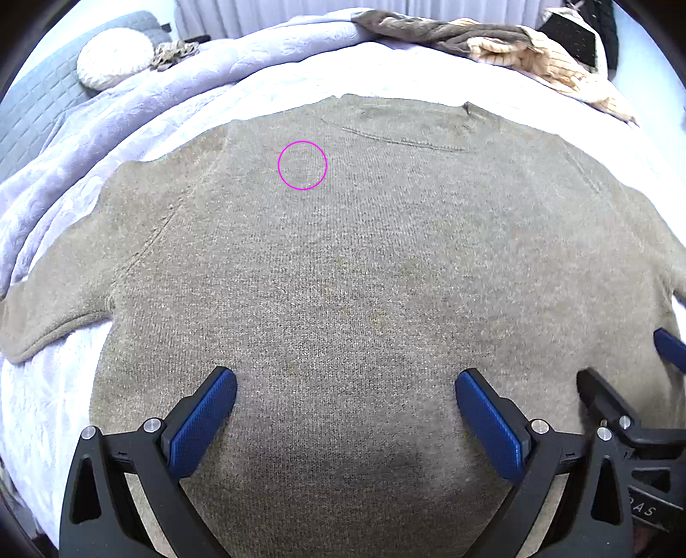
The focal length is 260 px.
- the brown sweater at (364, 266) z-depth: 11.9 centimeters
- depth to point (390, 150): 16.0 centimeters
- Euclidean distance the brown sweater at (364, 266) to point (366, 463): 8.2 centimeters
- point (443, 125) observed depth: 17.8 centimeters
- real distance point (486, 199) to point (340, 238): 9.4 centimeters
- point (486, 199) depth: 13.8 centimeters
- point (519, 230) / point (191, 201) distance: 20.0 centimeters
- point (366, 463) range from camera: 8.2 centimeters
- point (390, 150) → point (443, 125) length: 7.0 centimeters
